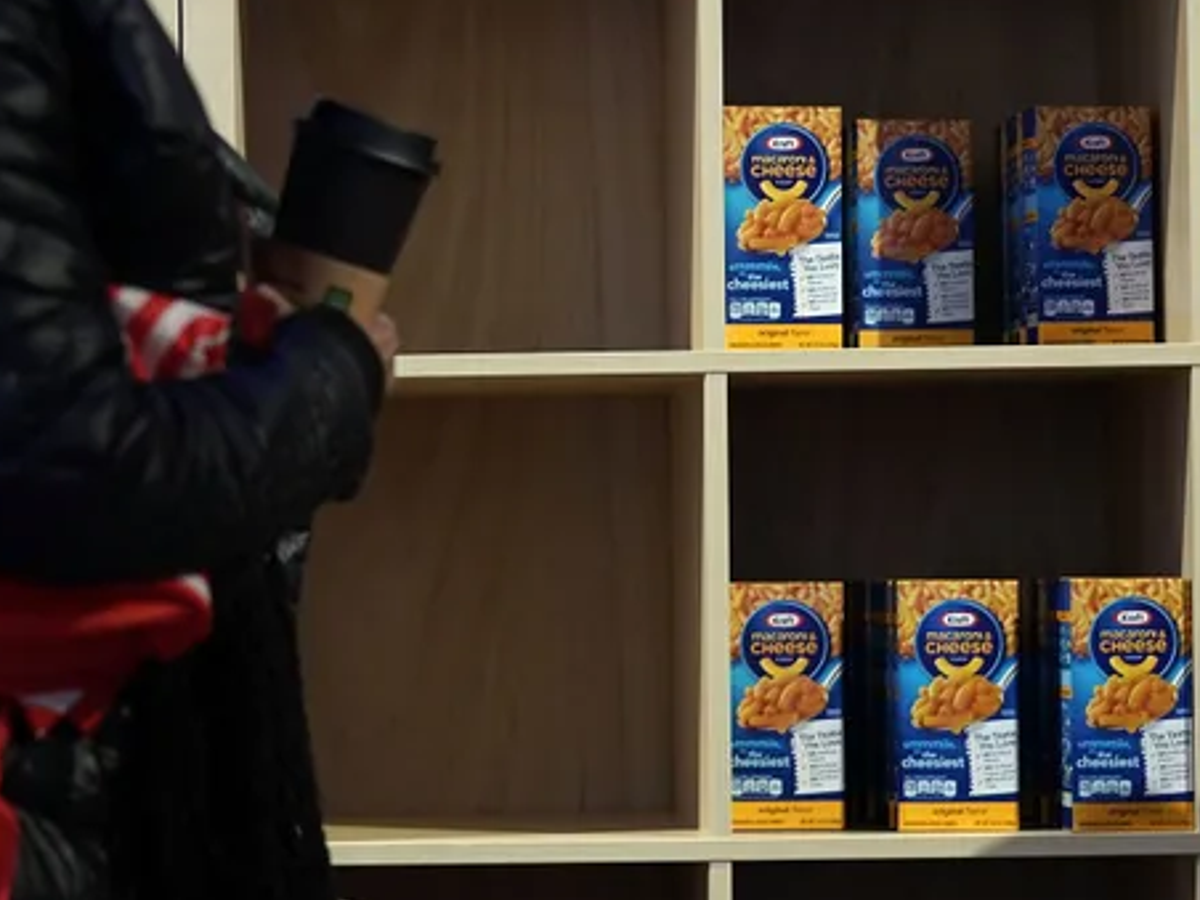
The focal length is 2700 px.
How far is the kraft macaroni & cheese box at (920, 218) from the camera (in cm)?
272.3
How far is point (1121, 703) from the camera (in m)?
2.64
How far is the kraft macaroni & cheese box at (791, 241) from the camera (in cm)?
268.8
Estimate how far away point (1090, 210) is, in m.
2.70
